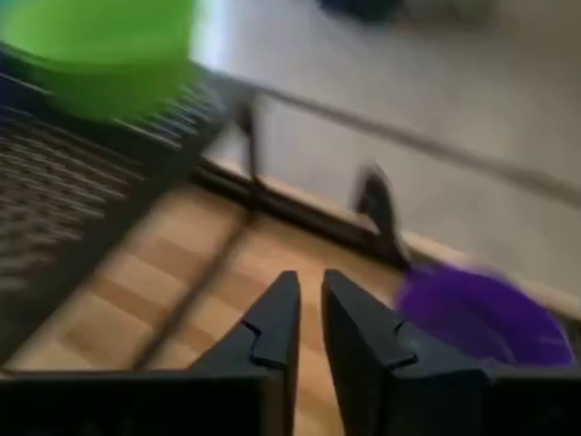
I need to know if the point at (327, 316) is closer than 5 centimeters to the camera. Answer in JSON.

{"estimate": false}

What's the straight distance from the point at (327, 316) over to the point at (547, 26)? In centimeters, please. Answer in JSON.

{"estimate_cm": 278.9}

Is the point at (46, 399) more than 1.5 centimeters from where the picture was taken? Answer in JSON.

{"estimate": true}

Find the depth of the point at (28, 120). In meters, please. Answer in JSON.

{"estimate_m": 0.239}

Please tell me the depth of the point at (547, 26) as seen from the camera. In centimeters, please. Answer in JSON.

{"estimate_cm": 222.7}

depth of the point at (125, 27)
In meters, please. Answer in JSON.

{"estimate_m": 0.256}

